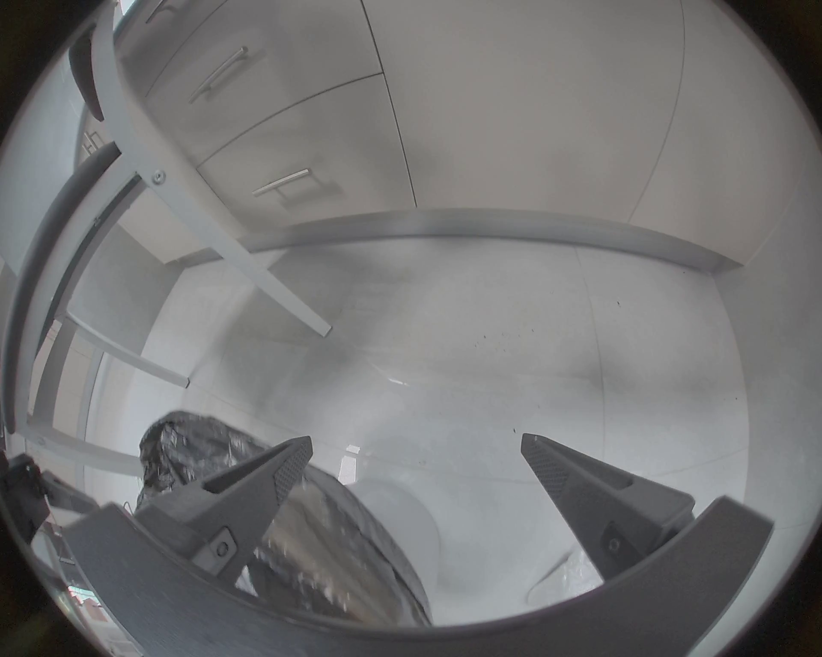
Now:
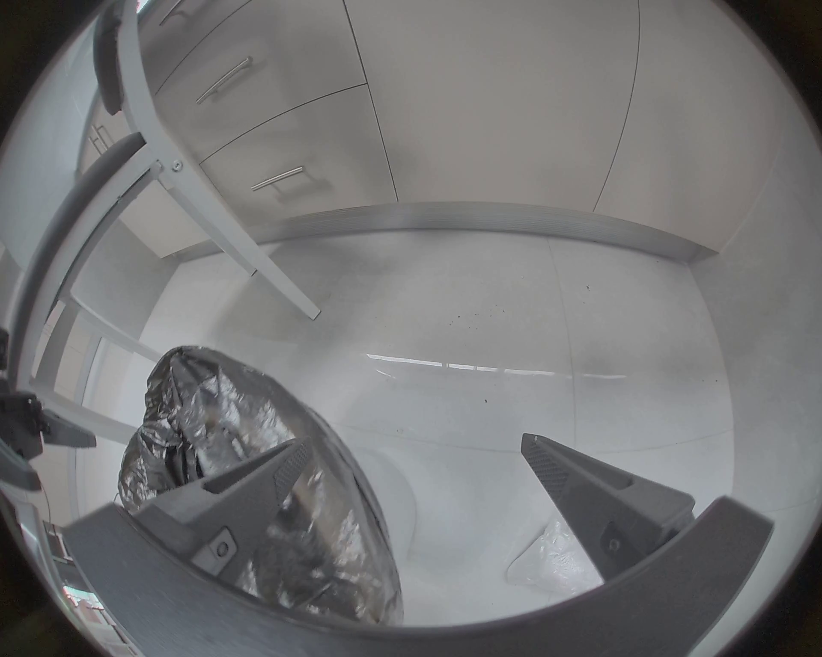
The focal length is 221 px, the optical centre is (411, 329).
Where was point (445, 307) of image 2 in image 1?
[468, 325]
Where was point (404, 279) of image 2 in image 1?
[423, 291]
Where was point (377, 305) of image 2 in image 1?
[394, 321]
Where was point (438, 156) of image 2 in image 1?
[463, 158]
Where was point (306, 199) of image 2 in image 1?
[313, 204]
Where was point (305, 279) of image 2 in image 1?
[315, 290]
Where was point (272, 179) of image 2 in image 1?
[275, 184]
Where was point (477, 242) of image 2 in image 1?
[499, 250]
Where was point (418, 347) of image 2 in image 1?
[441, 370]
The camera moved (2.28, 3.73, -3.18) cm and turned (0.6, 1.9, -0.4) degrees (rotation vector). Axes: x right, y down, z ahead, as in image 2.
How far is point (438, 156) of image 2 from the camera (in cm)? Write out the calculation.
In image 1: (463, 158)
Lens distortion: too large to triangulate
Depth ≈ 30.4 cm
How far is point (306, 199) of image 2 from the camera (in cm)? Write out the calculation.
In image 1: (313, 204)
Lens distortion: too large to triangulate
Depth ≈ 41.2 cm
